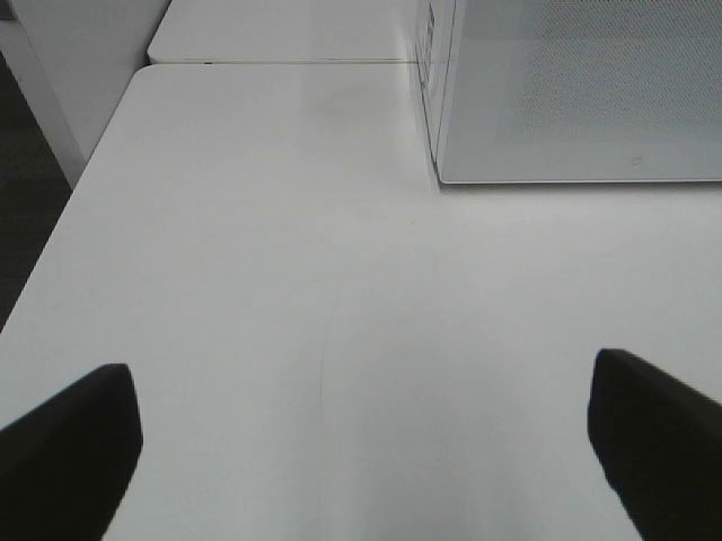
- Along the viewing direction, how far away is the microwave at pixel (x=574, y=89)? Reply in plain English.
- About 458 millimetres.
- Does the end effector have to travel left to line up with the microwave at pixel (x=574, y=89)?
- No
